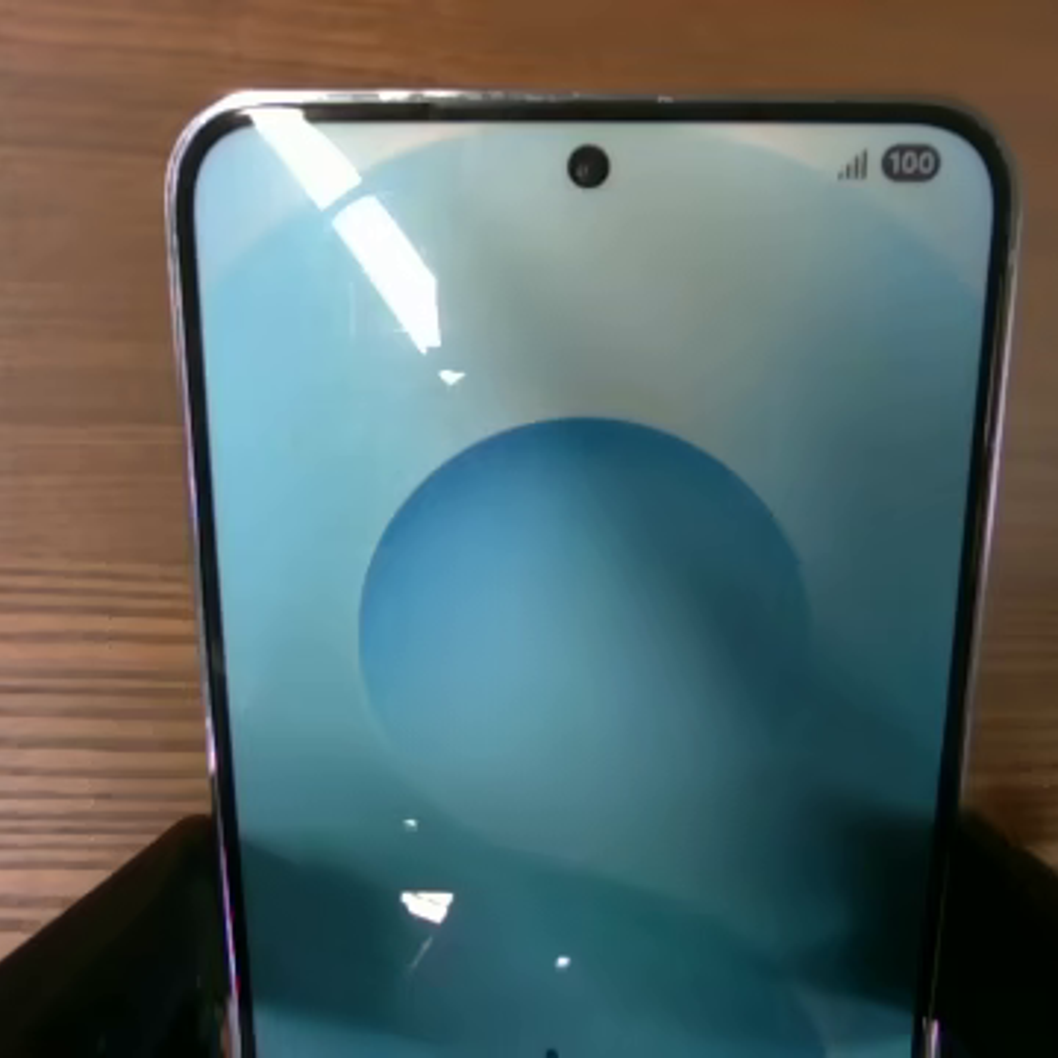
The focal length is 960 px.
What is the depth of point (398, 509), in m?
0.09
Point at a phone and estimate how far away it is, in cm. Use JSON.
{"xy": [592, 333], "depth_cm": 8.3}
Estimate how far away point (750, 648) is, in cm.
8.9
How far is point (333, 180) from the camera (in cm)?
8.1
